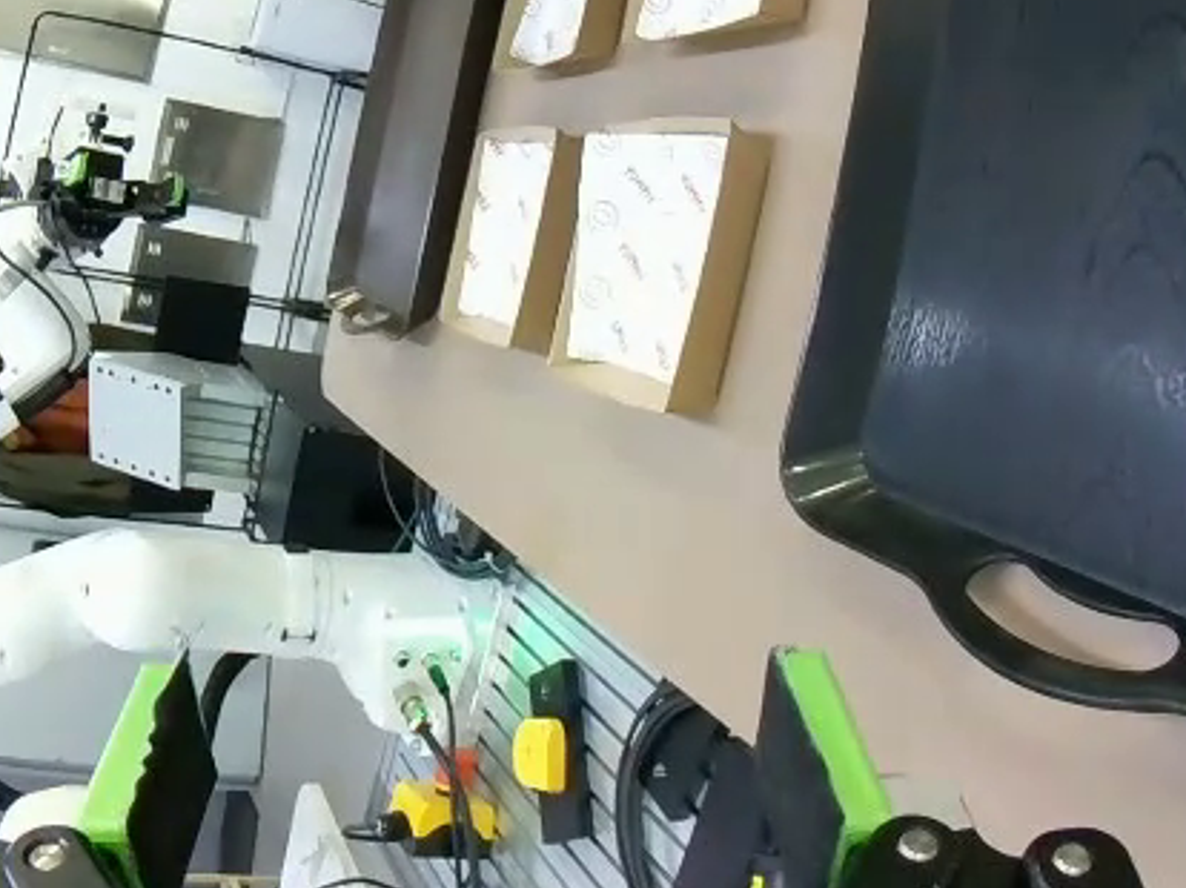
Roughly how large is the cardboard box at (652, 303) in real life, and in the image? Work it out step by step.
Actual span ≈ 15.1 cm
Endpoints: (637, 405), (680, 119)
Apparent span = √((680 - 637)² + (405 - 119)²) = 289 px
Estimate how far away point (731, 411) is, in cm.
48.3
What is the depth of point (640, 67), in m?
0.61
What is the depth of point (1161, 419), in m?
0.27
